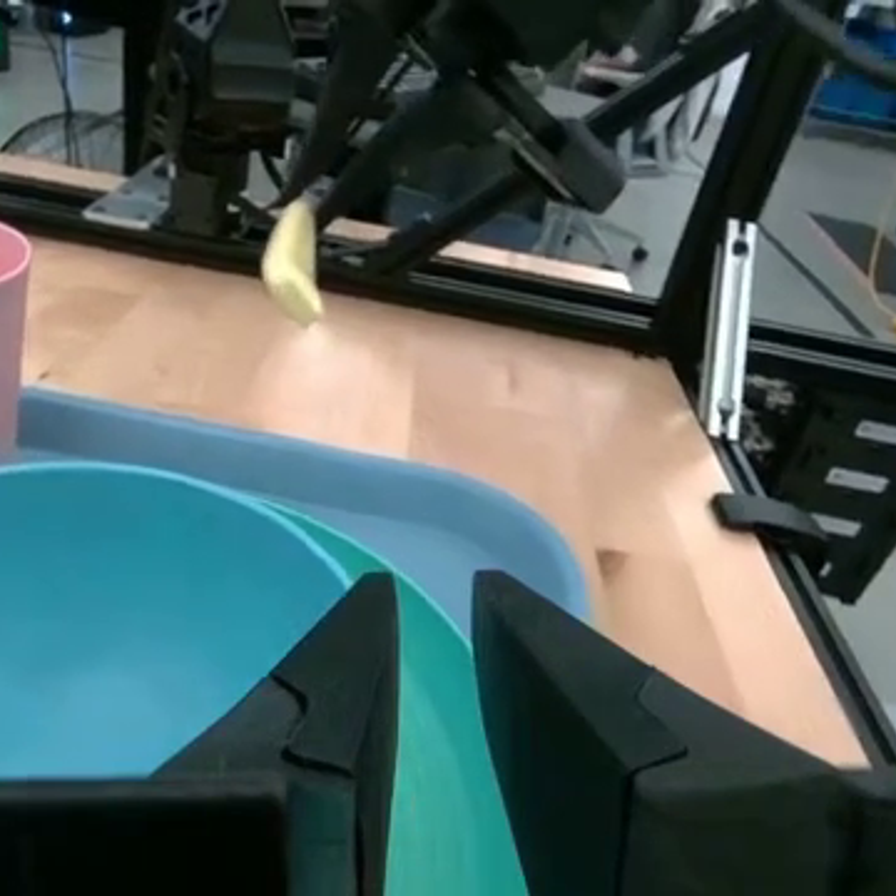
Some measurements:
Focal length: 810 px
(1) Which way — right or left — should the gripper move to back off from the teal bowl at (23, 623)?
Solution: right
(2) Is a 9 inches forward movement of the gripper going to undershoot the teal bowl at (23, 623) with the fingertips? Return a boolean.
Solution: false
